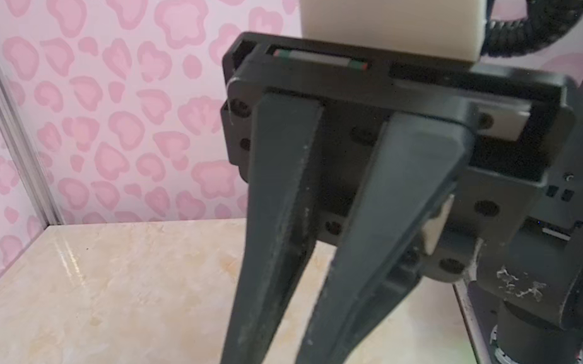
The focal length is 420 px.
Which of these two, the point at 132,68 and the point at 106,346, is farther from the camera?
the point at 132,68

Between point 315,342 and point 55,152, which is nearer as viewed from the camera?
point 315,342

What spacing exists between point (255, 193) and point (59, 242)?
75.2cm

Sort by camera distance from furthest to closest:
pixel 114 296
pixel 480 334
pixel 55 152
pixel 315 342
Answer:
pixel 55 152
pixel 114 296
pixel 480 334
pixel 315 342

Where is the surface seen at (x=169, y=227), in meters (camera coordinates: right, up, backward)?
(-0.223, -0.077, -0.735)

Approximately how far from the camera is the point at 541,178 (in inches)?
5.39

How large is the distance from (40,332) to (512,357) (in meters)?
0.56

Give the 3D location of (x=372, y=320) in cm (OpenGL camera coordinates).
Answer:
(2.3, -4.0, -13.6)

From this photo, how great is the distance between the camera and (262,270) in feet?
0.36

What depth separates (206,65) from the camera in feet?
2.25

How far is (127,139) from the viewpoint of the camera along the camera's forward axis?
2.462ft

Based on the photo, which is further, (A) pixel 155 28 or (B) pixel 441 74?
(A) pixel 155 28

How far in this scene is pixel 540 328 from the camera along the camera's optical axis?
1.326ft

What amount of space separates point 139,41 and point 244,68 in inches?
24.01

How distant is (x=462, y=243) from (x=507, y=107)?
0.04 metres

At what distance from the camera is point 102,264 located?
660mm

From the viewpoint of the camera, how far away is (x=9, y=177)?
0.73 m

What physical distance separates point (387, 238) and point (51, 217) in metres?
0.88

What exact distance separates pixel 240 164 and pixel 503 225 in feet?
0.29

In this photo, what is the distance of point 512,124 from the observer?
0.420 feet

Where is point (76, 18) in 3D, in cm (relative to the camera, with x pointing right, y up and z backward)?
(-35.8, 25.4, -65.7)

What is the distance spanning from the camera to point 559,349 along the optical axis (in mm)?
410

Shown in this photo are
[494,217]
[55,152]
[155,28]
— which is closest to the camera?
[494,217]
